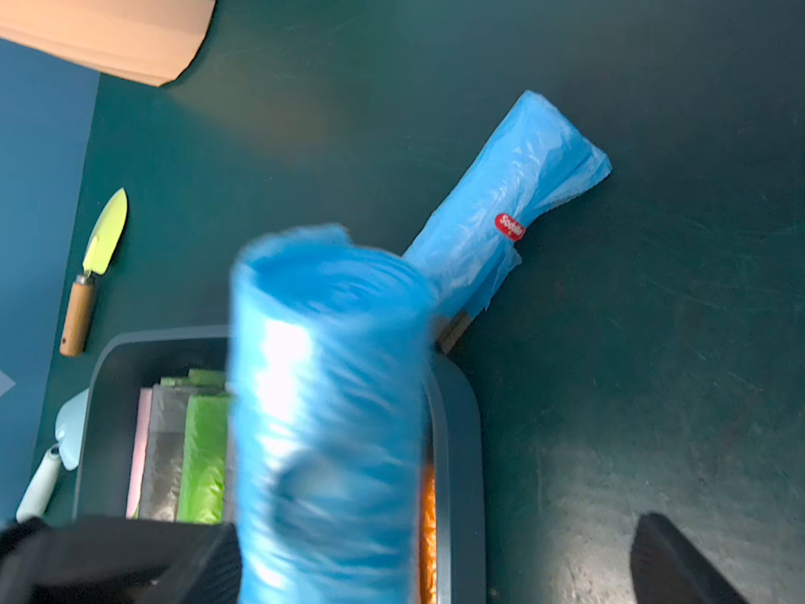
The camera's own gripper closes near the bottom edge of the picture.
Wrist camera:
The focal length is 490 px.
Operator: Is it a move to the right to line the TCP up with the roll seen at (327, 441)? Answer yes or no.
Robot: No
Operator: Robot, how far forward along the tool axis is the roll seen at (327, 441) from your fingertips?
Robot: Looks like 2.2 centimeters.
